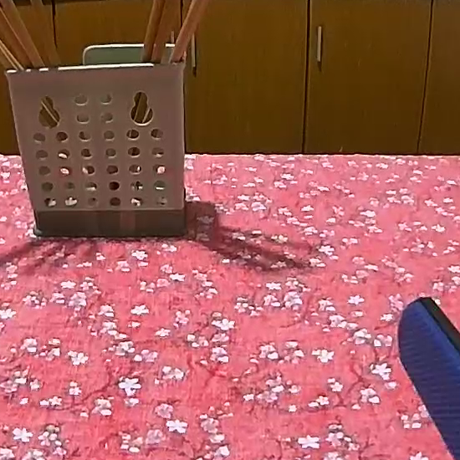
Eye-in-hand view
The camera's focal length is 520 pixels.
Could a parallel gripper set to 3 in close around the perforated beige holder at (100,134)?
no
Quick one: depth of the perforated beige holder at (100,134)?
38.5 cm
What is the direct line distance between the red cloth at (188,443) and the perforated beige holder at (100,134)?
23.1 cm
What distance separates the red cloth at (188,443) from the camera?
23.5 cm
